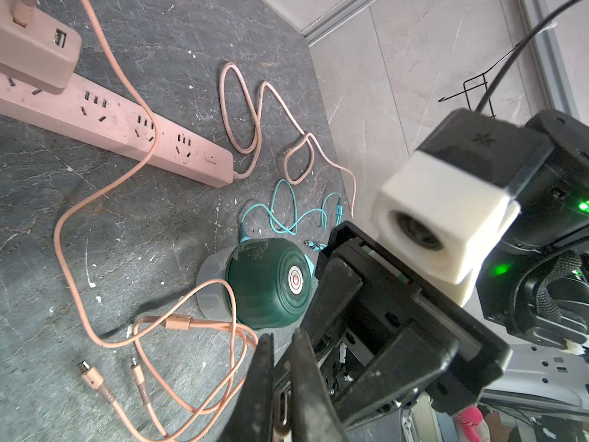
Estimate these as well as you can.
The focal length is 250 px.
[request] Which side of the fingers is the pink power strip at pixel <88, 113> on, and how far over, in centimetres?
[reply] left by 16.3 cm
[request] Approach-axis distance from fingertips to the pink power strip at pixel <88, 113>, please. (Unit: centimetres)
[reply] roughly 15.9 cm
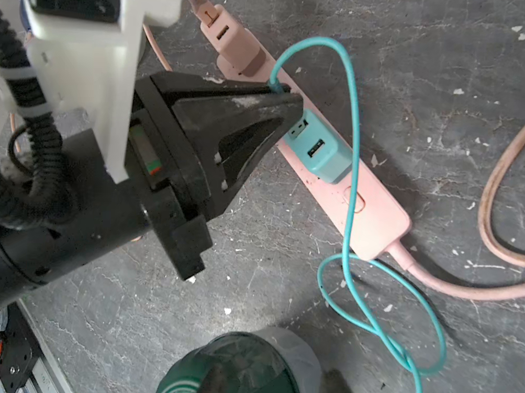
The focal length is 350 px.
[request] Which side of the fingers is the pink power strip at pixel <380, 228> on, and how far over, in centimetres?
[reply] right by 7.0 cm
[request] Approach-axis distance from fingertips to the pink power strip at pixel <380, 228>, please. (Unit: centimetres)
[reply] roughly 14.4 cm
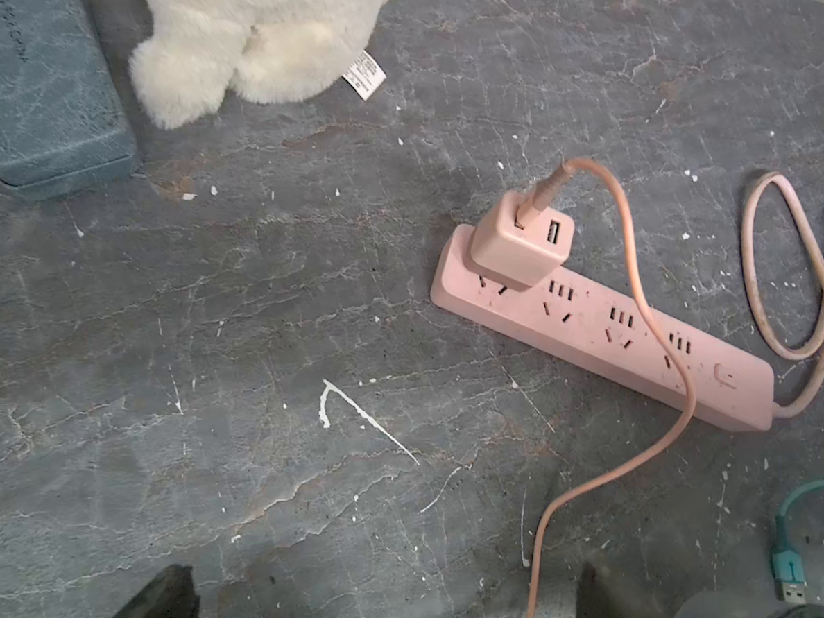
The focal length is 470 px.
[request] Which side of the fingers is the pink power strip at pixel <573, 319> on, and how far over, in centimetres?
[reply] right by 11.2 cm
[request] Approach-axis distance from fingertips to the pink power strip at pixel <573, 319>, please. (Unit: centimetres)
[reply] roughly 18.7 cm
